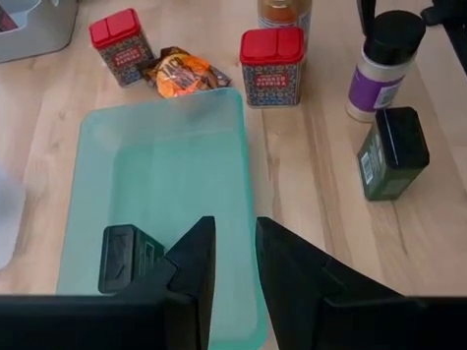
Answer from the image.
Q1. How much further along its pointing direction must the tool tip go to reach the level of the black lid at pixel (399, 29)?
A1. ~20.2 cm

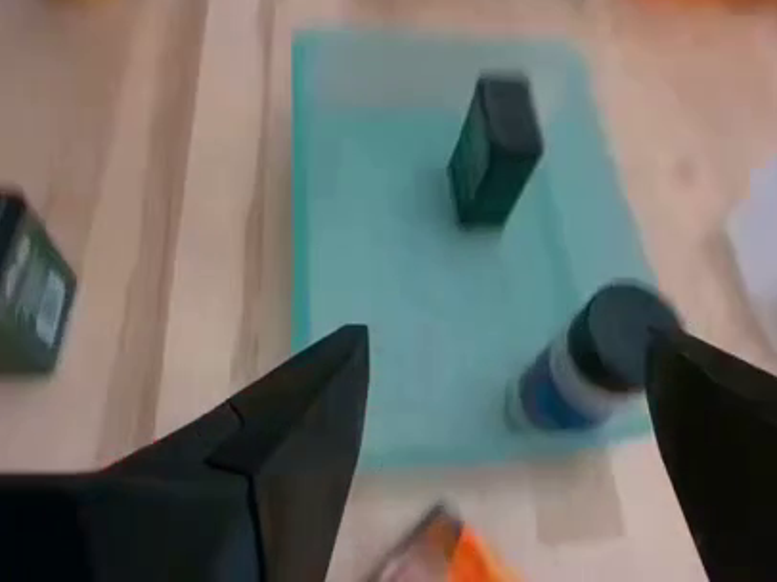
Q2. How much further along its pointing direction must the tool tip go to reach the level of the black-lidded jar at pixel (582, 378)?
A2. ~12.7 cm

